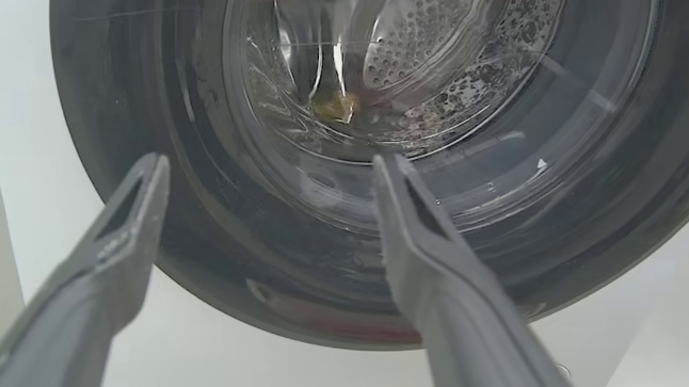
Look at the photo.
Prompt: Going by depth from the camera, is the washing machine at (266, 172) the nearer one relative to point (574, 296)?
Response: Yes.

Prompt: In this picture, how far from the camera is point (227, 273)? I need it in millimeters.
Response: 388 mm.

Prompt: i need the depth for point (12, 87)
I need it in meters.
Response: 0.311 m.

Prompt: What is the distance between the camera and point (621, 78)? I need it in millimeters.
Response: 416 mm.

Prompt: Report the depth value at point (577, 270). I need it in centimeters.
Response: 47.6 cm.

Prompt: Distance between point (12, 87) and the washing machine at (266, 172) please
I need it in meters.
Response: 0.184 m.

